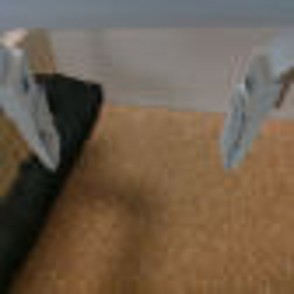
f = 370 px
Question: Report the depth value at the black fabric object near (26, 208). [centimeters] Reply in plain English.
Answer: From the lens, the black fabric object near (26, 208) is about 21.6 centimetres away.

